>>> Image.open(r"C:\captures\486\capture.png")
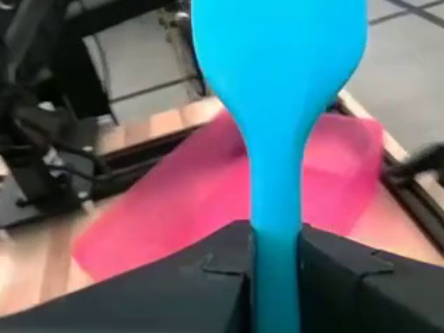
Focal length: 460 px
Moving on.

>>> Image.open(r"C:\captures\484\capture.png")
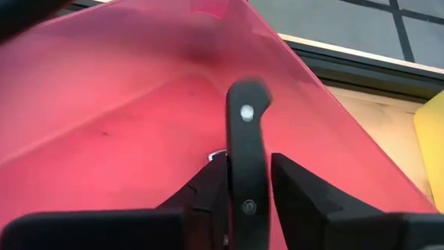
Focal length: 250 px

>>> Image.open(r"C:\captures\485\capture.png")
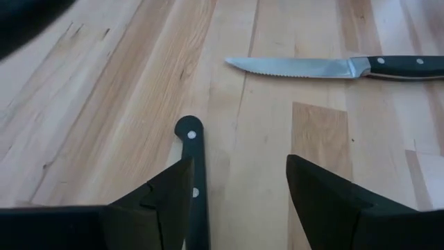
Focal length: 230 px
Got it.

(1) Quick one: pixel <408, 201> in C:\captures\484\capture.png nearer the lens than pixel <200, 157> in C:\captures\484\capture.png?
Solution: yep
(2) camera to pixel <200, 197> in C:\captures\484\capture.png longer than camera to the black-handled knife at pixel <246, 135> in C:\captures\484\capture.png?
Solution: nope
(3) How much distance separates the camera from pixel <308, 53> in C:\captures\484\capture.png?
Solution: I'd say 18.2 cm.
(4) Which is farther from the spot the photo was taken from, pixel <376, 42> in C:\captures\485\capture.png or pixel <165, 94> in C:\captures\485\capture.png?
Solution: Farther: pixel <376, 42> in C:\captures\485\capture.png
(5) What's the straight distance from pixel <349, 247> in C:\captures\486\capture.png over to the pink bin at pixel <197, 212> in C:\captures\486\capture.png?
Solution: About 41.9 cm apart.
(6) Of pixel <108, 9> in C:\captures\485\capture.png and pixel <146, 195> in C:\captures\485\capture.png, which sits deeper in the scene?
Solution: Pixel <108, 9> in C:\captures\485\capture.png is the more distant one.
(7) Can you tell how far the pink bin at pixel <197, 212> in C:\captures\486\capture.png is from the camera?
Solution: Roughly 49.5 cm from the viewpoint.
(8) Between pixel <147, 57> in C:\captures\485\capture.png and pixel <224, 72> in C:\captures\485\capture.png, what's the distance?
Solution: Approximately 7.0 cm.
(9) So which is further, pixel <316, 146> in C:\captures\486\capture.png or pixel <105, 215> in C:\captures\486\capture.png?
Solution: It's pixel <316, 146> in C:\captures\486\capture.png.
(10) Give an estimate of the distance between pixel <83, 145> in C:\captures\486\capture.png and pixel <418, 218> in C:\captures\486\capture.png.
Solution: About 44.6 cm.
